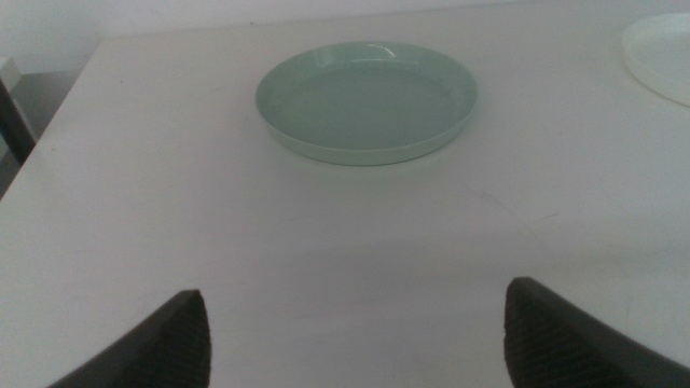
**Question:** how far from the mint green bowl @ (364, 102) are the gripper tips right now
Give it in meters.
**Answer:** 0.332 m

